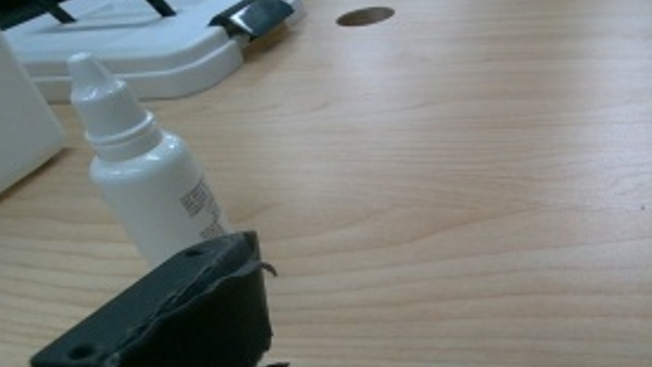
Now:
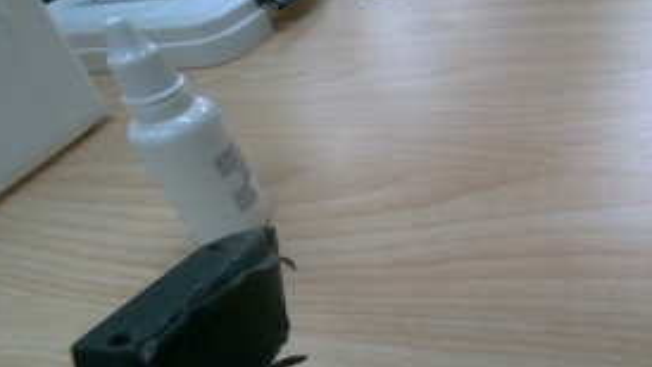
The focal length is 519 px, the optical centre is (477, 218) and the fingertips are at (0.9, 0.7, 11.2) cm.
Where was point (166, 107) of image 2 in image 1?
[132, 145]
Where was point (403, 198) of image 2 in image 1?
[377, 236]
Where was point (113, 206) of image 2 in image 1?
[70, 243]
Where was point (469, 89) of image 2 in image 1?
[443, 124]
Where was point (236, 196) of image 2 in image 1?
[205, 235]
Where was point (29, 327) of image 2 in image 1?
out of view
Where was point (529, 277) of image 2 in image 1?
[506, 317]
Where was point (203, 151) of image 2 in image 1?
[170, 189]
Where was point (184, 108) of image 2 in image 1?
[151, 146]
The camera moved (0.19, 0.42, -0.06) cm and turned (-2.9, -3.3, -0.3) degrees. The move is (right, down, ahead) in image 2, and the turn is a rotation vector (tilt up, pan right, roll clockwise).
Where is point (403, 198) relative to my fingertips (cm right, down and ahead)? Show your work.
Same point in image 1: (377, 236)
Lens distortion: small
Corrected for the turn = (377, 236) rotated by (2.9, 3.3, 0.3) degrees = (408, 209)
Shift in y = 209 - 198 = 11 px
Pixels from centre = 209 - 218 = -9 px
Depth = (focal length * move down - pixels from centre * move ahead) / shift = (519 * 0.42 - (-9) * (-0.06)) / 11 = (217.98 - 0.54) / 11 = 217.44 / 11 = 19.8 cm
Right of the camera = (x - centre x) * depth / focal length = (403 - 477) * 19.8 / 519 = -2.8 cm
Down from the camera = (y - centre y) * depth / focal length = (198 - 218) * 19.8 / 519 = -0.8 cm
Offset = (right, down, depth) - fingertips = (-2.8, -0.8, 19.8) - (0.9, 0.7, 11.2) = (-3.7, -1.5, 8.6) cm
Between the fingers? no
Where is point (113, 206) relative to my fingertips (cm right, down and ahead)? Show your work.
Same point in image 1: (70, 243)
Lens distortion: small
Corrected for the turn = (70, 243) rotated by (2.9, 3.3, 0.3) degrees = (117, 214)
Shift in y = 214 - 206 = 8 px, too small to triangulate
Depth by eye ~ 23.0 cm
Right of the camera ~ -16.3 cm
Down from the camera ~ -0.6 cm
Offset = (right, down, depth) - fingertips = (-16.3, -0.6, 23.0) - (0.9, 0.7, 11.2) = (-17.2, -1.3, 11.8) cm
Between the fingers? no
